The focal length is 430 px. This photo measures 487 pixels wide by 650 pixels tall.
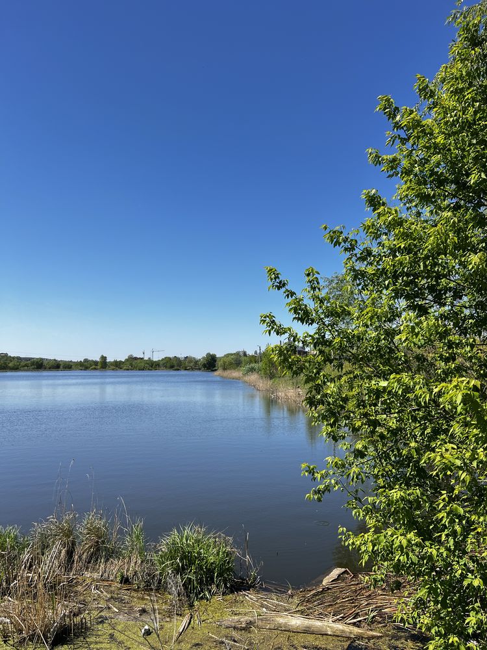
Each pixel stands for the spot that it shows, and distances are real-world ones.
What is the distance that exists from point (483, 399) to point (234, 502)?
396 inches

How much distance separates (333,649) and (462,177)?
19.2ft

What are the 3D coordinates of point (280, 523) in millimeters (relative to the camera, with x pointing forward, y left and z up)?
(11359, -968, -5237)

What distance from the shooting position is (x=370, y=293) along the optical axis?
5.11 metres

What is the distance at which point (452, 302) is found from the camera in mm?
4559

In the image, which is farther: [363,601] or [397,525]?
[363,601]

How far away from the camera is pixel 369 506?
4.75 meters

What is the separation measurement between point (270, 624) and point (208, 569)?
63.8 inches

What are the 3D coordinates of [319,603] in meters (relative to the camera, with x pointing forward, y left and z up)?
(6.86, -1.21, -4.44)

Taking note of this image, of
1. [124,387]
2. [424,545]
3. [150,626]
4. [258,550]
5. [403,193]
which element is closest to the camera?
[424,545]

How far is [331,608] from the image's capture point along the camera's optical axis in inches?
260

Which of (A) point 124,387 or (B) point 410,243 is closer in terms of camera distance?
(B) point 410,243

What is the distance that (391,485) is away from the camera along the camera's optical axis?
4.40 metres

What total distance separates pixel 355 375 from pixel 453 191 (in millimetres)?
2252

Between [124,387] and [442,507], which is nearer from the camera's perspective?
[442,507]

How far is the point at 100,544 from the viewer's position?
27.1ft

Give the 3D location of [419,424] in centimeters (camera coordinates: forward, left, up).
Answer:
(441, -181, -102)

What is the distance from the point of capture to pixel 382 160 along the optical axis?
525 cm

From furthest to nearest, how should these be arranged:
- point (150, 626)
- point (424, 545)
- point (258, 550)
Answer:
point (258, 550)
point (150, 626)
point (424, 545)

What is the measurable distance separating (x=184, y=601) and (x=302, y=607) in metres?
1.86

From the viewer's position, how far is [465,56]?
16.2 ft

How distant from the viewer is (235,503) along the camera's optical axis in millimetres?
12820

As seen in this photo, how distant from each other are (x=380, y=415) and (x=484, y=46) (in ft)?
15.4
